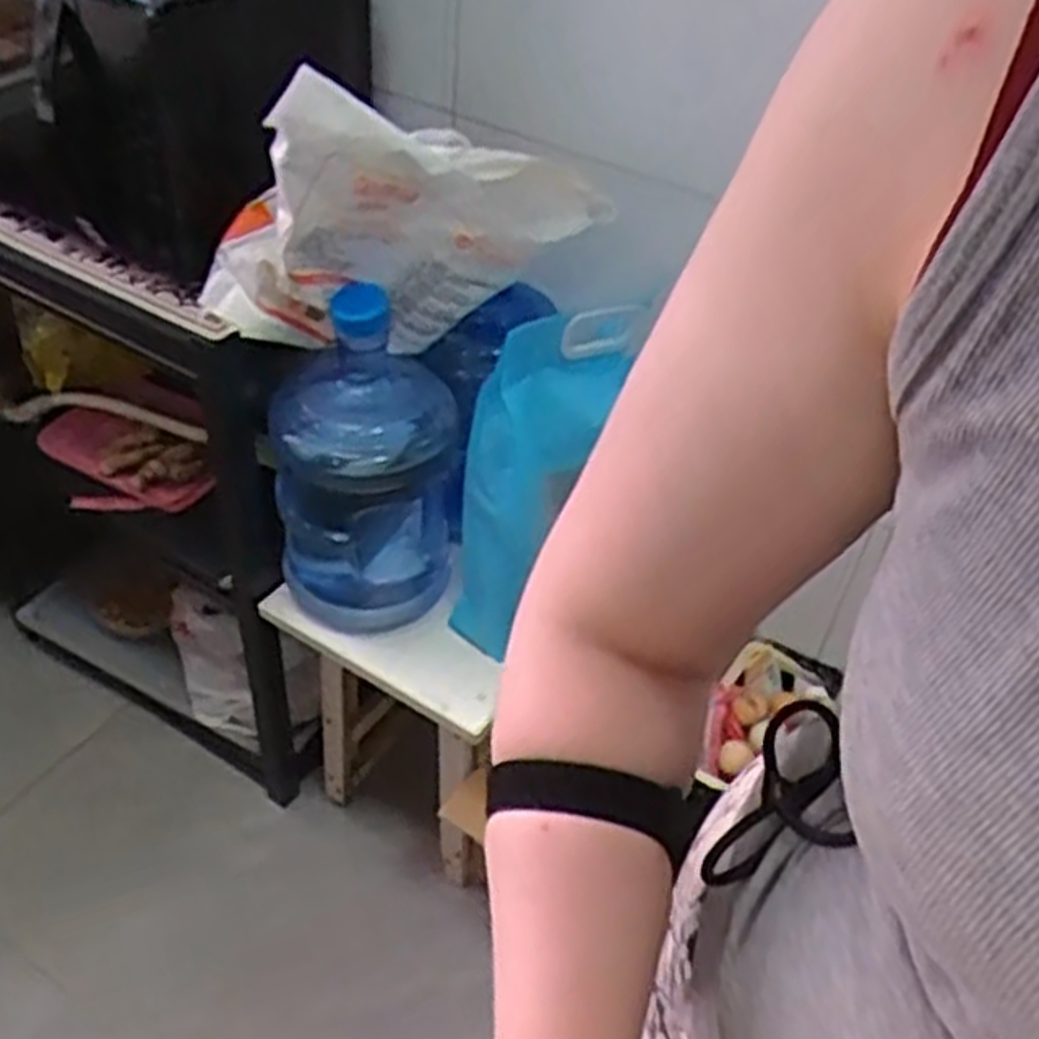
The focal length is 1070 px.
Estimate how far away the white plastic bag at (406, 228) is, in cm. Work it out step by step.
Edge pixels: (283, 90), (611, 218)
Actual size ≈ 33.8 cm
Size in the image = sqrt((611 - 283)^2 + (218 - 90)^2) = 352 px
Depth = focal length * actual size / size in the image = 1070 * 33.8 / 352 = 102.7 cm
